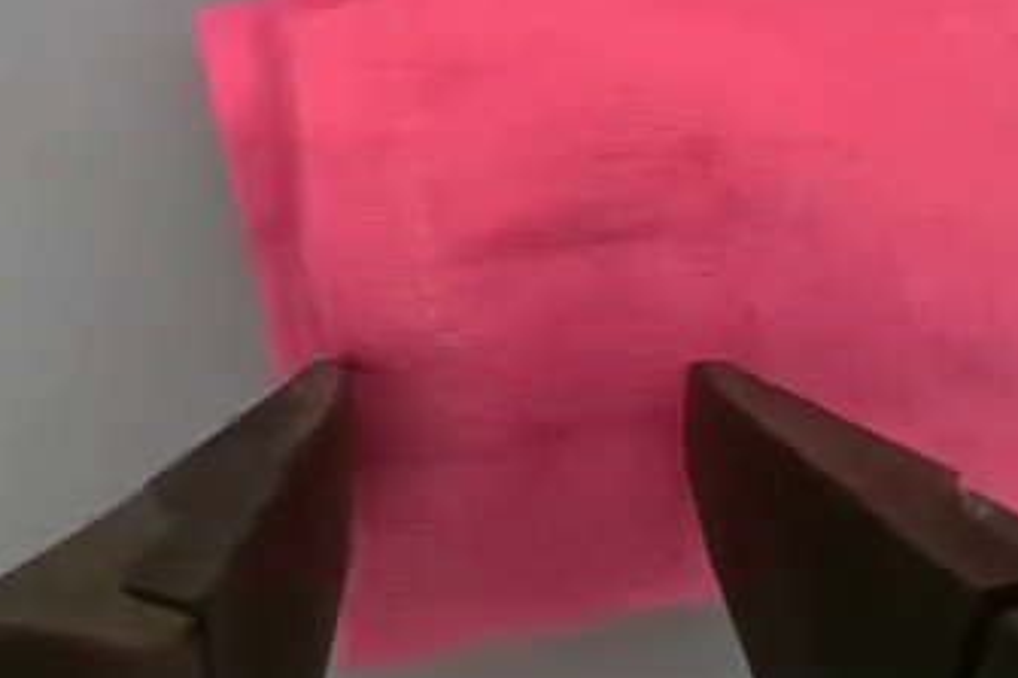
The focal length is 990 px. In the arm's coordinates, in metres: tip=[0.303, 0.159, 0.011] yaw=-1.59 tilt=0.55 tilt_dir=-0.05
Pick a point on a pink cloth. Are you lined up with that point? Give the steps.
Pink cloth: pixel (815, 47)
Where the gripper would land: (526, 424)
Gap right in the image ≈ 0.038 m
Gap up in the image ≈ 0.048 m
Image right, in the arm's axes = (cos(yaw), sin(yaw)) = (cos(-1.59), sin(-1.59)) = (-0.019, -1.000)
Image up, in the arm's axes = (-sin(yaw), cos(yaw)) = (1.000, -0.019)
Move = gap right · image right + gap up · image up = 0.038 · (-0.019, -1.000) + 0.048 · (1.000, -0.019) = (0.047, -0.039) m
New position = tip + move = (0.303, 0.159) + (0.047, -0.039) = (0.350, 0.120) m
Distance to move = √(0.047² + (-0.039)²) = 0.061 m
Lined up (within 0.02 m)? 0.061 ≥ 0.02, so no
